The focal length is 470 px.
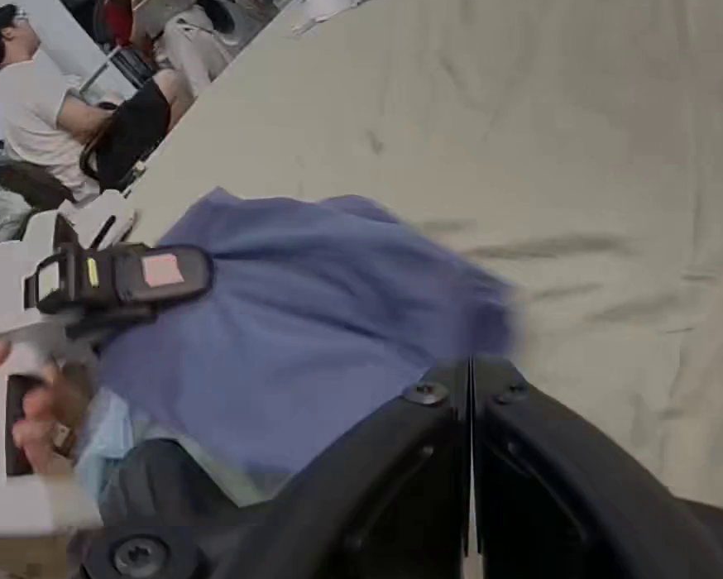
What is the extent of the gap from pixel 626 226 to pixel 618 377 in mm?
90

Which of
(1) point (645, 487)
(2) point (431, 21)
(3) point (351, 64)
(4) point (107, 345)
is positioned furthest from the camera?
(3) point (351, 64)

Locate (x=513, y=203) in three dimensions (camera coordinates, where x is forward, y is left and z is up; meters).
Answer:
(0.299, -0.101, 0.056)

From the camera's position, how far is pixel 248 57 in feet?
3.522

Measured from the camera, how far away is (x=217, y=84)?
3.617 ft

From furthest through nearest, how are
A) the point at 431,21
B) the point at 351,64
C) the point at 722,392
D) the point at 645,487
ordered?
the point at 351,64, the point at 431,21, the point at 722,392, the point at 645,487

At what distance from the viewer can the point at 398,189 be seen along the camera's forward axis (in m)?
0.385

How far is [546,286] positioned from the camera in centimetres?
25.6

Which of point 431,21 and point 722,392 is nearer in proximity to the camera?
point 722,392

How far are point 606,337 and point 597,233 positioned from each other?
2.60 inches

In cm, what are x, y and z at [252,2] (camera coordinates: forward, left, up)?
(197.6, 60.0, 132.8)

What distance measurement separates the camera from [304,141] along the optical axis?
55.2cm

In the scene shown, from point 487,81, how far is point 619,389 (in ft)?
0.993

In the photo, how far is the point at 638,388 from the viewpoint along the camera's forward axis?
0.197 m

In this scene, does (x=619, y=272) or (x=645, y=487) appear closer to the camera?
(x=645, y=487)

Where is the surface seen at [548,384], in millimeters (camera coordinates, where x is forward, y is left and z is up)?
(230, -92, -53)

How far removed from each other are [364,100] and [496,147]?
0.760 feet

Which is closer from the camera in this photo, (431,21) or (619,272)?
(619,272)

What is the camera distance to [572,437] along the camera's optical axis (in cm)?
7.4

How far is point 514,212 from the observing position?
0.296 meters

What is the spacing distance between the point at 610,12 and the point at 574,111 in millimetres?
133

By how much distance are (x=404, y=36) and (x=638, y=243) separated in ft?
1.502

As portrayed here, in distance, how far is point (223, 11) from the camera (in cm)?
240.8
